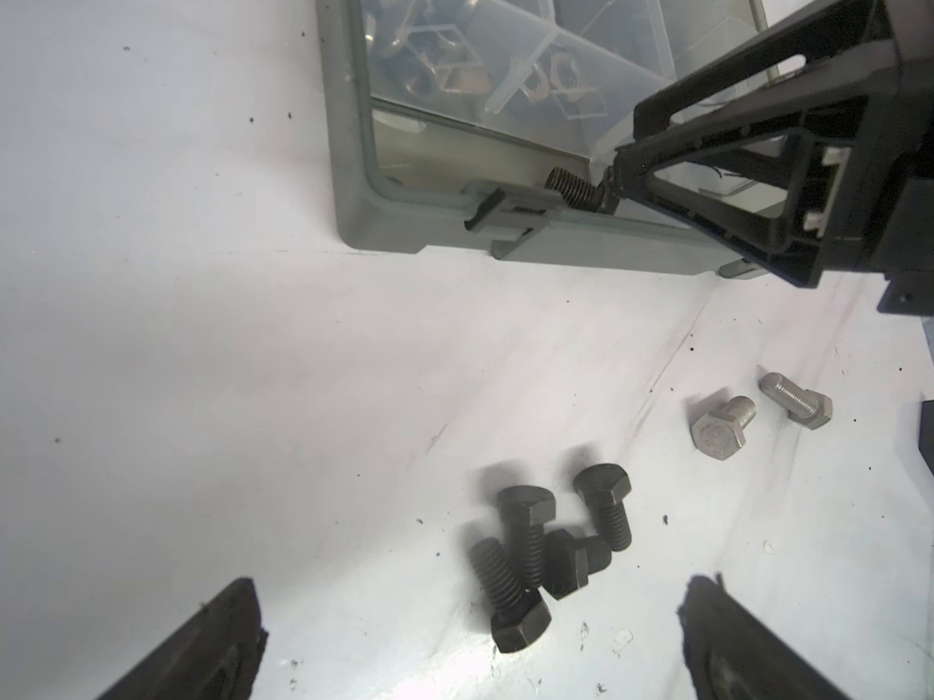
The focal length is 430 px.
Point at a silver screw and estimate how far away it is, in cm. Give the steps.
Position in the image: (807, 405)
Edges: (759, 384), (830, 418)
Span in the image = √((830 − 759)² + (418 − 384)²) = 79 px
Real span ≈ 5.3 cm
Depth = focal length × real span ÷ span in the image = 430 × 5.3 ÷ 79 = 28.8 cm
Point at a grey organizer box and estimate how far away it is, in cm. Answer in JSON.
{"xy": [425, 148], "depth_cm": 18.9}
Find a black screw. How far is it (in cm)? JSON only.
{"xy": [601, 482], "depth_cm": 18.9}
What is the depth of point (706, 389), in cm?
26.9
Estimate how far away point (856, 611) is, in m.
0.317
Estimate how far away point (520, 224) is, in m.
0.152
